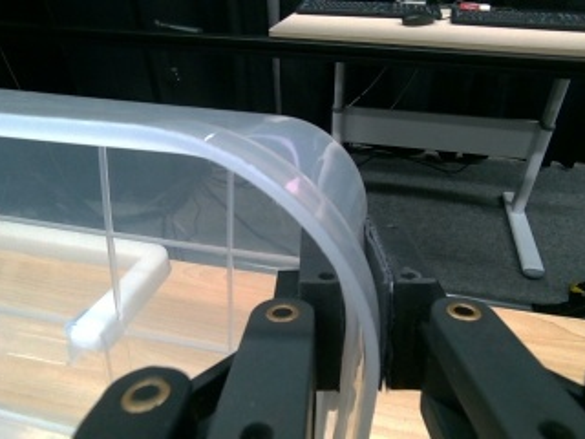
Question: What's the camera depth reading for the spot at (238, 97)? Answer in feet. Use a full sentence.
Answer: The picture puts the spot at (238, 97) at a depth of 6.4 feet.

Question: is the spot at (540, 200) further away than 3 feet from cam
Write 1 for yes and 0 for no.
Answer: 1

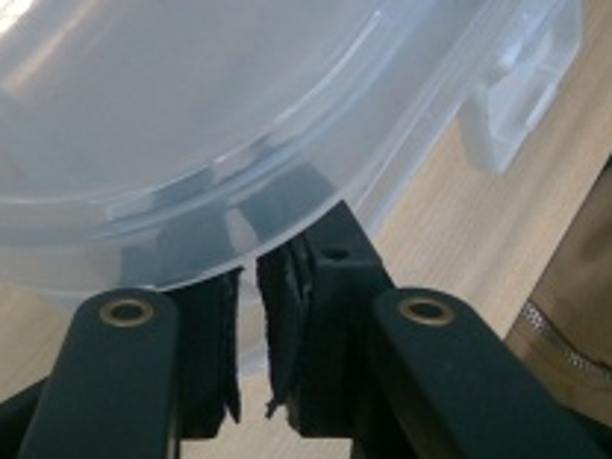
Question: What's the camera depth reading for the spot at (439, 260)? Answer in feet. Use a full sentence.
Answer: The picture puts the spot at (439, 260) at a depth of 0.9 feet.

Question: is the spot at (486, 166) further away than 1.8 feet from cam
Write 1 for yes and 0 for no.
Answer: 0

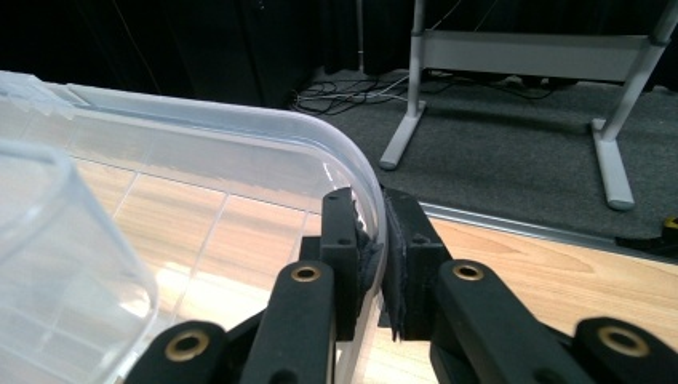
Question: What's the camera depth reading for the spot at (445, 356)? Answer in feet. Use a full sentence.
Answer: The picture puts the spot at (445, 356) at a depth of 0.2 feet.

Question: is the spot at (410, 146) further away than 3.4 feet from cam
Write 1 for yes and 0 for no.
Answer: 1

